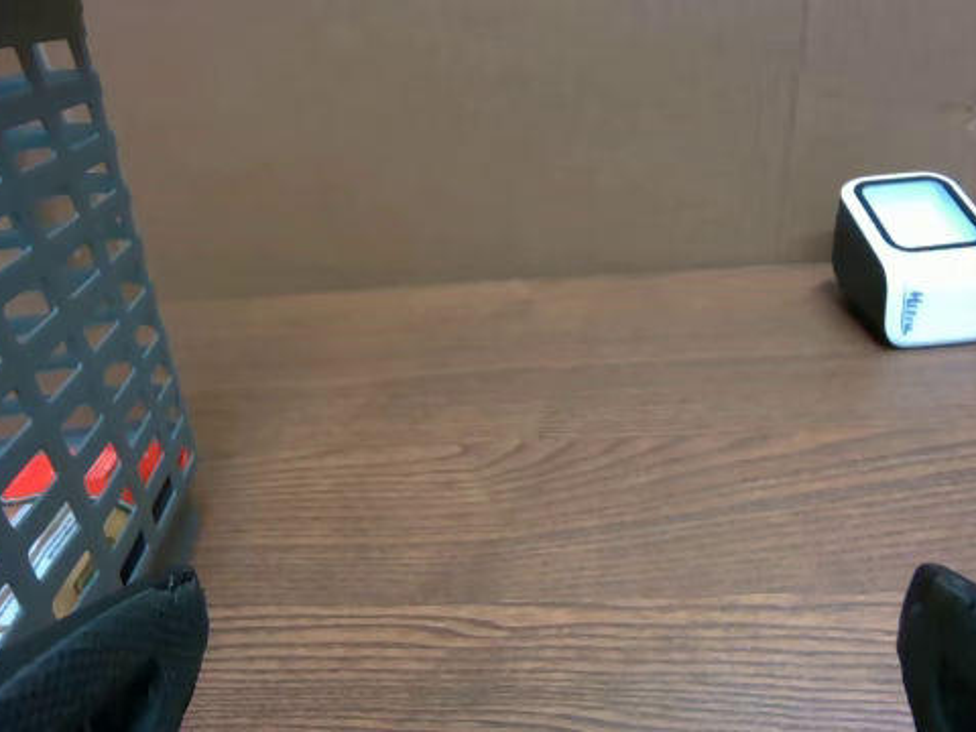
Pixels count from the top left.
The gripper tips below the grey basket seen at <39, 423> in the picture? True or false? true
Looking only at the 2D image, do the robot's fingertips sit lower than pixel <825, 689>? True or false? false
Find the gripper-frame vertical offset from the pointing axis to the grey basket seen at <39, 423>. down by 3.6 centimetres
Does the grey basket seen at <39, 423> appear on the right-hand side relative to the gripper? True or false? false
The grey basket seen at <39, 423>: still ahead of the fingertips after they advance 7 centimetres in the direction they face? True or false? true
